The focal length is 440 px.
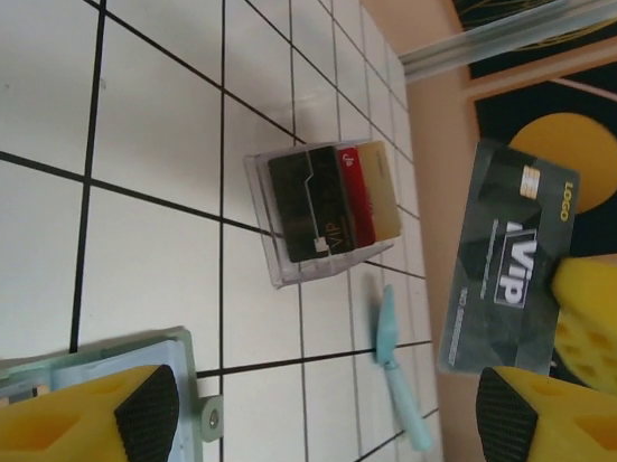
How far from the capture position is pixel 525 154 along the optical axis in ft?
0.542

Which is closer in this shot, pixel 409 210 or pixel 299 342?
pixel 299 342

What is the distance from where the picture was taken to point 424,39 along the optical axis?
2.630ft

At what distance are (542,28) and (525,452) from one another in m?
0.867

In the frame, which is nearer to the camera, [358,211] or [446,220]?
[358,211]

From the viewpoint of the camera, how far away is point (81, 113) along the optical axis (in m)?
0.224

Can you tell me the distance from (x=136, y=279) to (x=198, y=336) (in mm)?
57

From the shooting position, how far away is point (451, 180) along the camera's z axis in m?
0.794

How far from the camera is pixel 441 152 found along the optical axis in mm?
814

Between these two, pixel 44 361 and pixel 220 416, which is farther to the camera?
pixel 220 416

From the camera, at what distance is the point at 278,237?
1.146 feet

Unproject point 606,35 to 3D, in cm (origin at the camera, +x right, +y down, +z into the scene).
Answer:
(49.9, -32.8, 71.6)

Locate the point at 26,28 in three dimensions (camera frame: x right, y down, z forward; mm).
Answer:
(-131, -94, 206)

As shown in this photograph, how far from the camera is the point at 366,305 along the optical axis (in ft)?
1.634

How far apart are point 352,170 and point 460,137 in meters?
0.521

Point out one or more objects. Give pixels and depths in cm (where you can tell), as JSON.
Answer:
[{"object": "dark VIP credit card", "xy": [510, 254], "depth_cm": 16.4}, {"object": "clear tray", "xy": [320, 214]}]

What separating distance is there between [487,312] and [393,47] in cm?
73.6

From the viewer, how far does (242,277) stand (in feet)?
1.039
